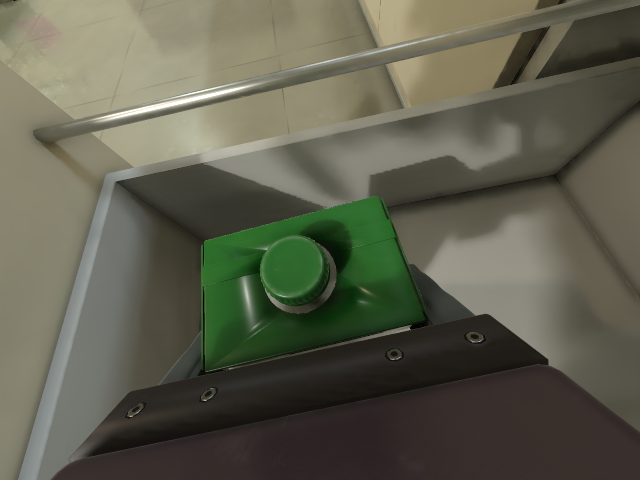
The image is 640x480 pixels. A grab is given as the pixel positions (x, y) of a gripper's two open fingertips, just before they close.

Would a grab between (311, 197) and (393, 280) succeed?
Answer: No

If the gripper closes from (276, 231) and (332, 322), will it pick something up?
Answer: Yes

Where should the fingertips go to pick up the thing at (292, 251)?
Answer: [[250, 313], [343, 238]]

